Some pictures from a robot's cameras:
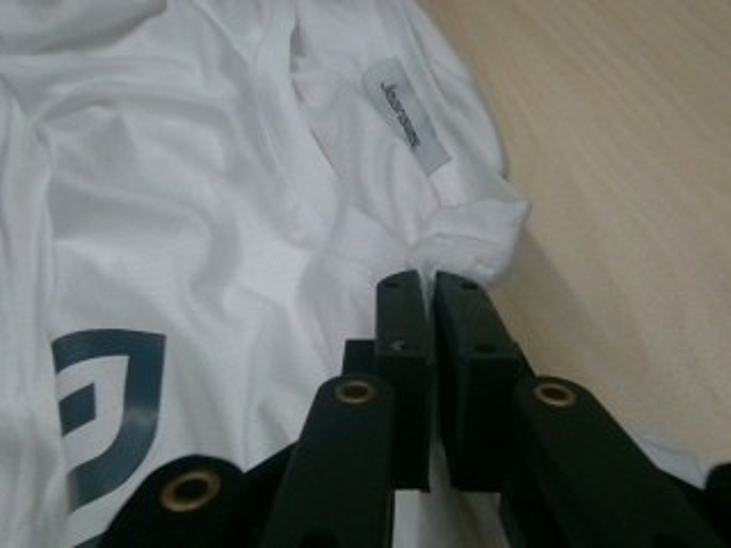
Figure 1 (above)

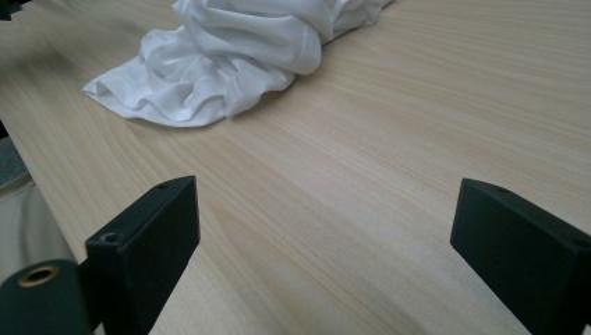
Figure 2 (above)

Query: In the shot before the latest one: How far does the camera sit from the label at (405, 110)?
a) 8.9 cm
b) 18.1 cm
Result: b
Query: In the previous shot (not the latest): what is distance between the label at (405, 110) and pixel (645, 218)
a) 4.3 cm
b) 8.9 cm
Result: b
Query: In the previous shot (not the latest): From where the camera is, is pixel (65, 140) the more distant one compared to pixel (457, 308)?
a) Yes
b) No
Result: a
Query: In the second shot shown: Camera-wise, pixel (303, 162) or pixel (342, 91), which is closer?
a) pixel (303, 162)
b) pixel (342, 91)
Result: a
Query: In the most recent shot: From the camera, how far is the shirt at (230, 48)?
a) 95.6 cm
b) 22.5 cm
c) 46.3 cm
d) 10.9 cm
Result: b
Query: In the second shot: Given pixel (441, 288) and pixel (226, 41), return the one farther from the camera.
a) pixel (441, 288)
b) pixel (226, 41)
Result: b
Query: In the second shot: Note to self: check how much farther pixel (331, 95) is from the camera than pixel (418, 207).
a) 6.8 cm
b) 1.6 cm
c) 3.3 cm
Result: a
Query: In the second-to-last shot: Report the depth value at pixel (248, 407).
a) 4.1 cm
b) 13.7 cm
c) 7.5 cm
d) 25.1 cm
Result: b
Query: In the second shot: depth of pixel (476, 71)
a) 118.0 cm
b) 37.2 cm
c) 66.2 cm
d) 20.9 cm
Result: d
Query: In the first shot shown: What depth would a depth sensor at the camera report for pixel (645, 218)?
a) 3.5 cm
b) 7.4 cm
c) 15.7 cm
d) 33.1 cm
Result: c
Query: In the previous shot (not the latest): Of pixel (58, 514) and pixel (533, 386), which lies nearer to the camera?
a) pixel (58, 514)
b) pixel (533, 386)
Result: b
